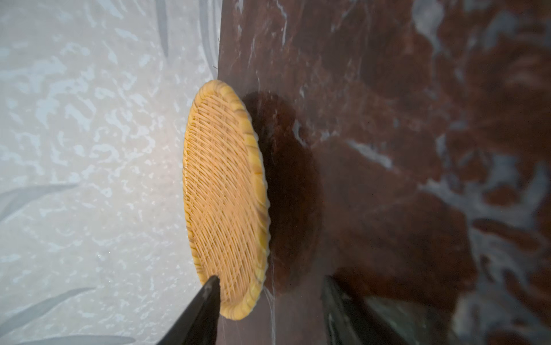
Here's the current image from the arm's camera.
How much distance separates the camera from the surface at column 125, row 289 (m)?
0.257
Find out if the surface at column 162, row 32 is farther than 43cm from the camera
no
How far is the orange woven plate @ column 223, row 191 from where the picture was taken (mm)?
163
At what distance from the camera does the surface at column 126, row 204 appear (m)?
0.226
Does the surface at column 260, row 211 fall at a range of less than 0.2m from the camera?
yes
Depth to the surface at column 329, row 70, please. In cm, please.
9.0
